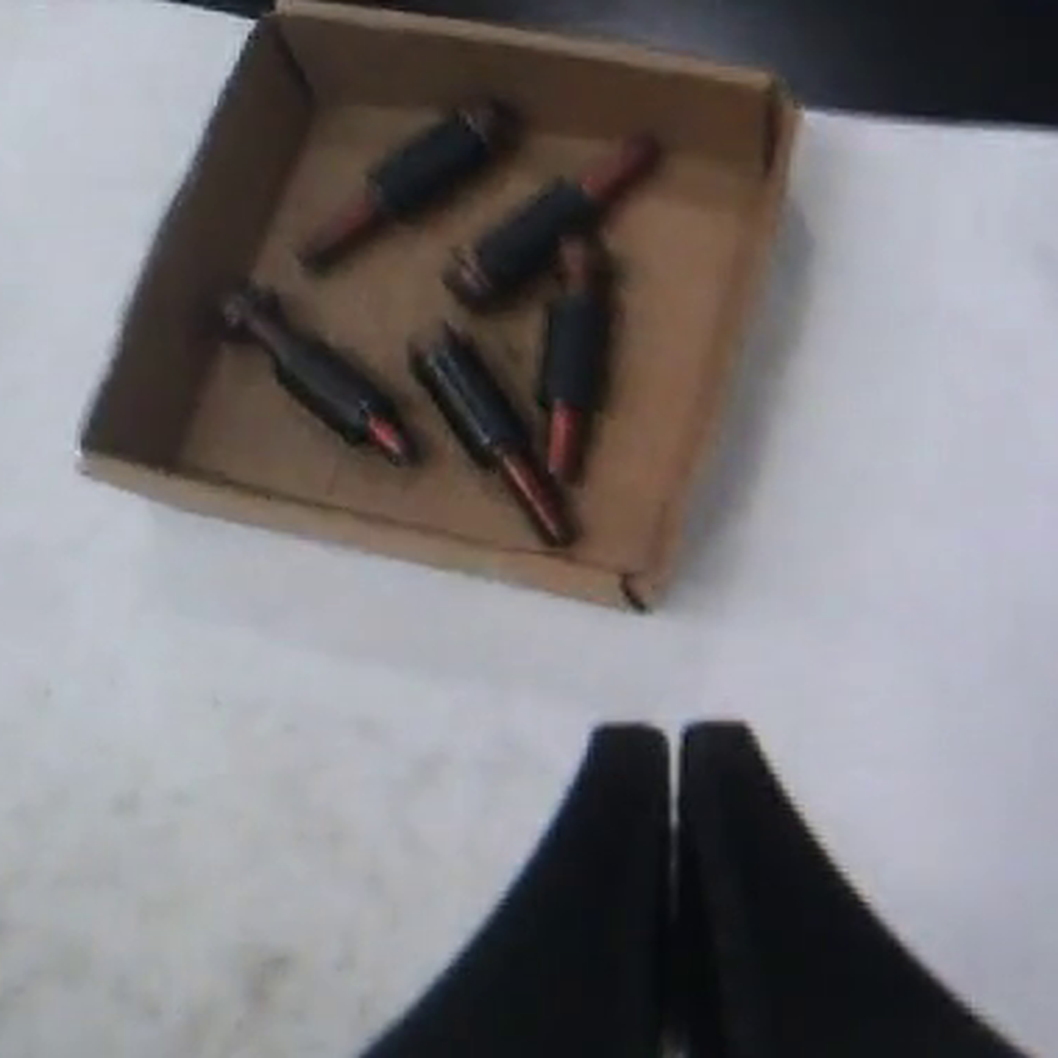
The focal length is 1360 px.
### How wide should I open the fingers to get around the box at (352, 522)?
0.175 m

